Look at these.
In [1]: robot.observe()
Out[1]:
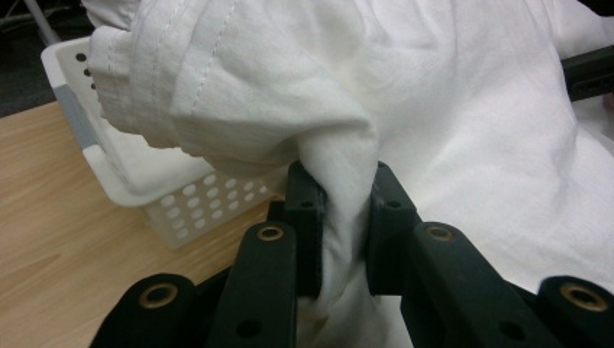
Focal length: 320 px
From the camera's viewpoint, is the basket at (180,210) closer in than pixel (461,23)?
no
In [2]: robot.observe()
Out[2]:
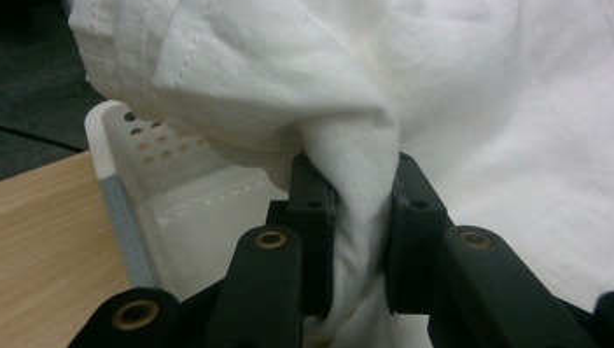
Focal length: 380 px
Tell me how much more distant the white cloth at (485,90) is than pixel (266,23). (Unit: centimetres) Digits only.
5
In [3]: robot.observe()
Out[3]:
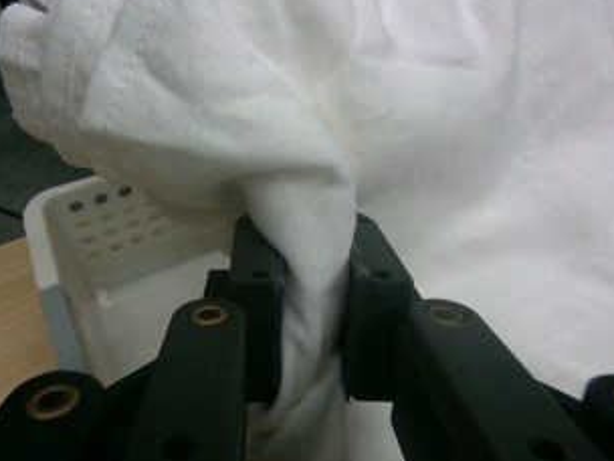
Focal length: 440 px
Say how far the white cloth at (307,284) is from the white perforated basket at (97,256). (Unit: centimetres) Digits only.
24
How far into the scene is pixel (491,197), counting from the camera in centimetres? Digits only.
15
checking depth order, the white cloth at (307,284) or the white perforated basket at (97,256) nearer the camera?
white cloth
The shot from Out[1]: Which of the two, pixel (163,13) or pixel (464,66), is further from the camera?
pixel (464,66)
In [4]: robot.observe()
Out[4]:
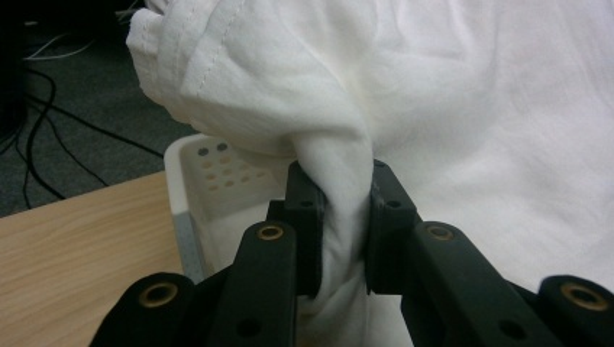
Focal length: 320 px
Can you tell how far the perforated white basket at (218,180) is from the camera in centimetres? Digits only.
27
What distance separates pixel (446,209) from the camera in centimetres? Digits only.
13
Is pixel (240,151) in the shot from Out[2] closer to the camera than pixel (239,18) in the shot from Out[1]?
no
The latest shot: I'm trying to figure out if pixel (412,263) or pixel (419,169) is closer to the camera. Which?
pixel (412,263)
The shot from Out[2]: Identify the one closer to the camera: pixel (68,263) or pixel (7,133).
pixel (68,263)
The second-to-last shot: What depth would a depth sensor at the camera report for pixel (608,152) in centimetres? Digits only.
17
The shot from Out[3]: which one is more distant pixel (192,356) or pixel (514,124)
pixel (514,124)
